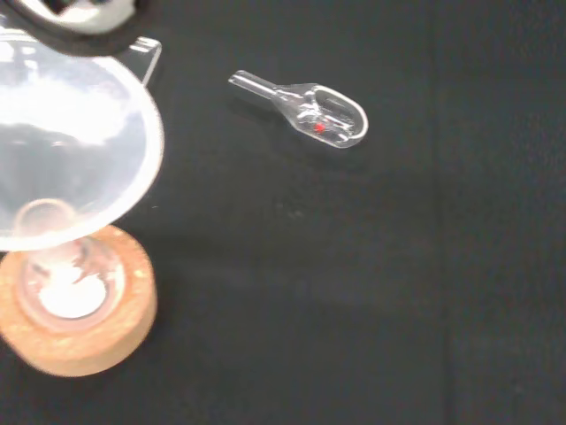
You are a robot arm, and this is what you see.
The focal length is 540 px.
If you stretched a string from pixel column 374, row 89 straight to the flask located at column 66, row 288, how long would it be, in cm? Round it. 28 centimeters
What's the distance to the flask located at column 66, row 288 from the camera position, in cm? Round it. 27 centimeters
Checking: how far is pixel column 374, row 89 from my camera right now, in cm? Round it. 43 centimeters
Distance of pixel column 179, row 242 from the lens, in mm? 336 millimeters
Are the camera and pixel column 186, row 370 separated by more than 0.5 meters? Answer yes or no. no
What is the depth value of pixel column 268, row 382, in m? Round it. 0.30 meters
